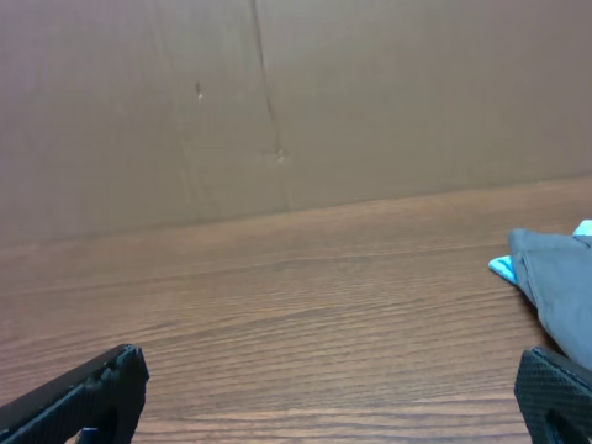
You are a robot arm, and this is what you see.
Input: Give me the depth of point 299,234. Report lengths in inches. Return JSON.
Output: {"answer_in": 22.6}
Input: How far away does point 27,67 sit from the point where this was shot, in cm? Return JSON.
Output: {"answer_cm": 61.0}
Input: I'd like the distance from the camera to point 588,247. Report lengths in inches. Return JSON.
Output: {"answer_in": 13.7}
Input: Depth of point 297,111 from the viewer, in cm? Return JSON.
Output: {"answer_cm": 59.5}
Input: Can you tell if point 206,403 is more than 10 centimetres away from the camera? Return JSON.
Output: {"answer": true}
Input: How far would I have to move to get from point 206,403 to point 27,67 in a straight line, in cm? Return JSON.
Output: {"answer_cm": 56.2}
